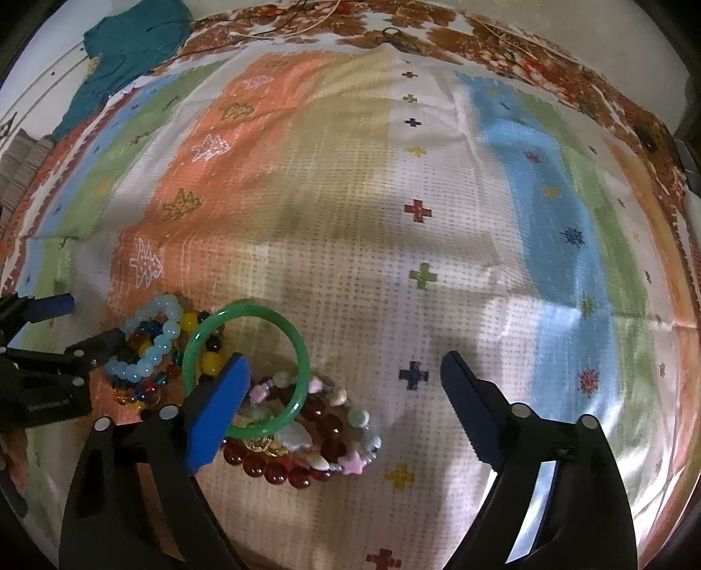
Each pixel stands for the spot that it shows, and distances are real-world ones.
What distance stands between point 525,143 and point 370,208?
220mm

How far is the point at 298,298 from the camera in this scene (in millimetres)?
151

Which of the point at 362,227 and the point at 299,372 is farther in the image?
the point at 362,227

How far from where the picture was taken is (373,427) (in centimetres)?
12.6

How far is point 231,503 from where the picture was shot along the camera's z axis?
0.346 ft

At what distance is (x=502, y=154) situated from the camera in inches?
8.27

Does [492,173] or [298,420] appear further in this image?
[492,173]

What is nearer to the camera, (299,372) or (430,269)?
(299,372)

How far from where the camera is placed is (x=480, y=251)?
161mm

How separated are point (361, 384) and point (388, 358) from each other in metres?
0.020

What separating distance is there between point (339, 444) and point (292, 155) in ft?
0.675

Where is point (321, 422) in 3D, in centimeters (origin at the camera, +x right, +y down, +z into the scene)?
(-1.4, 6.9, 12.5)

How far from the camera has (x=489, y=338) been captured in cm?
13.7

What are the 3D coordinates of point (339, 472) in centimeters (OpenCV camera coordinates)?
(-0.5, 9.7, 11.7)

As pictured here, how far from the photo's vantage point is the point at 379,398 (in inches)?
5.19

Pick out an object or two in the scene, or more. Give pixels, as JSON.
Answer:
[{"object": "dark red bead bracelet", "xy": [281, 465]}, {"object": "green bangle", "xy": [248, 371]}, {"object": "pastel charm bracelet", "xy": [346, 421]}]

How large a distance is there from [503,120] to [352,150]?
205mm

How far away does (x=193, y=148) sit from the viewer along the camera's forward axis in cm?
20.5
